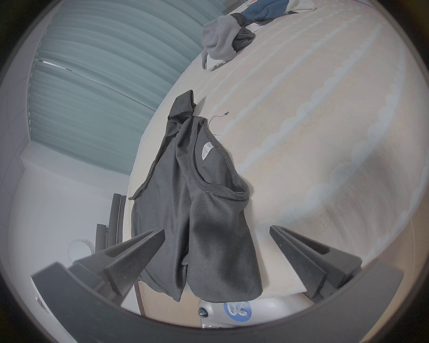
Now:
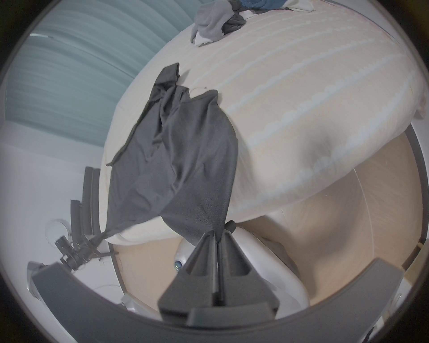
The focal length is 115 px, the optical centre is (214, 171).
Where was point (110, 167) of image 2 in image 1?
[132, 201]
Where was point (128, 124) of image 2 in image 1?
[149, 159]
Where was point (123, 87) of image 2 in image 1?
[147, 120]
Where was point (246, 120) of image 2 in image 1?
[296, 162]
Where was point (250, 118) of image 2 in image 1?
[301, 157]
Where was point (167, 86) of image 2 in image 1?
[183, 118]
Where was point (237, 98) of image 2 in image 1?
[274, 126]
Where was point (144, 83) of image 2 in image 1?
[163, 116]
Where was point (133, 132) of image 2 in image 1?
[153, 169]
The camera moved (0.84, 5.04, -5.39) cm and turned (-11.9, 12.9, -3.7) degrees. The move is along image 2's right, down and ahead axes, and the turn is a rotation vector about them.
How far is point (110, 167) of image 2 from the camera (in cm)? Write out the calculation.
In image 1: (132, 201)
Lens distortion: too large to triangulate
Depth ~ 51.6 cm
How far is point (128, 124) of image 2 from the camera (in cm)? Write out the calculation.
In image 1: (149, 159)
Lens distortion: too large to triangulate
Depth ~ 45.2 cm
